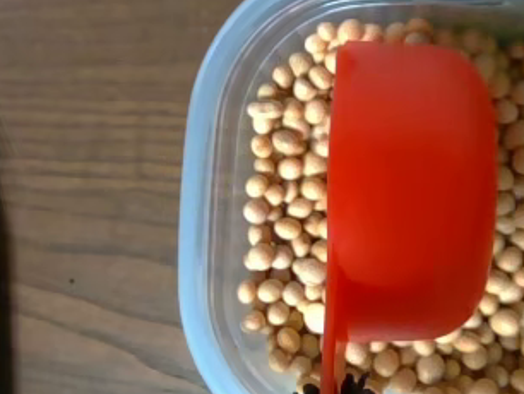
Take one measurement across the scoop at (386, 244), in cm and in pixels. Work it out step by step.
Physical size ~ 2.9 cm
Edge pixels: (329, 242), (492, 248)
Size in the image = sqrt((492 - 329)**2 + (248 - 242)**2) = 163 px
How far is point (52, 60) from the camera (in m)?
0.23
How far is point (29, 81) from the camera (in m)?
0.23
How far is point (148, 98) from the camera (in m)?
0.22
